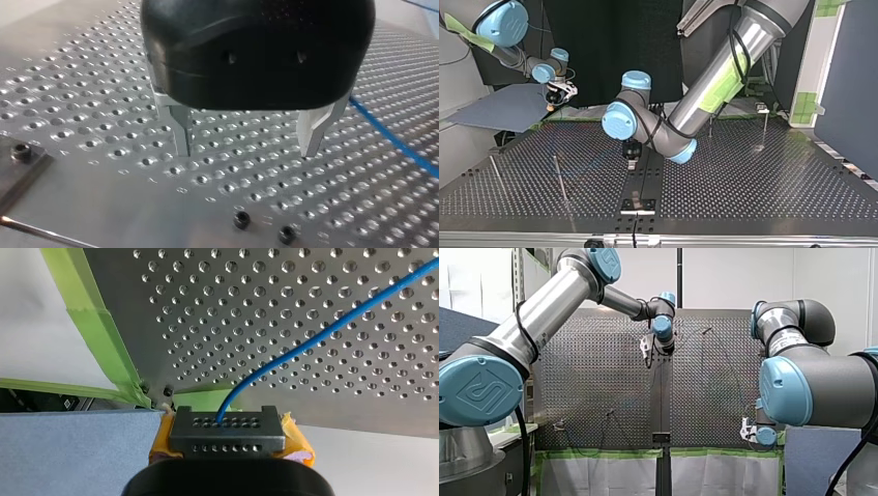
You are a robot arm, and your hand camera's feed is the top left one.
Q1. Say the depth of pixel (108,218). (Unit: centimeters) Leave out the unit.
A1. 17.9

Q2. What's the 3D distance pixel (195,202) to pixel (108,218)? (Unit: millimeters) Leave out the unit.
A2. 53

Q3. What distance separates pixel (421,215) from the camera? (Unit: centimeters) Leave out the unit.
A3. 25.6

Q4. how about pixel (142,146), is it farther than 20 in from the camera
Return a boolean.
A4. False

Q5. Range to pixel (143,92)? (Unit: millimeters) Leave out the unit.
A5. 279

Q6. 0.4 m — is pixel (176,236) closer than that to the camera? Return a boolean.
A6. True

